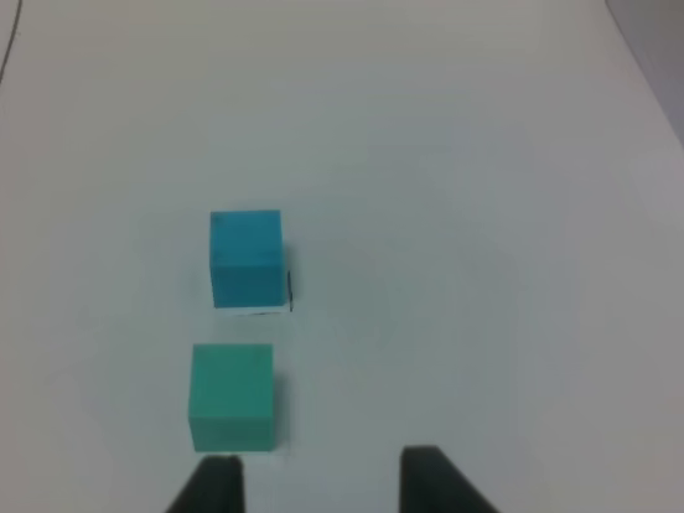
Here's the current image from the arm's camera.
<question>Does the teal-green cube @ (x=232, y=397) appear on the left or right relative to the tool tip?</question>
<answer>Left.</answer>
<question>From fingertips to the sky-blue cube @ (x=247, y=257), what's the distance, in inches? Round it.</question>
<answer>Approx. 12 inches.</answer>
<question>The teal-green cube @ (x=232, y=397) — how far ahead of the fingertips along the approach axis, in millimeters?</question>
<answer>Approx. 216 millimeters.</answer>
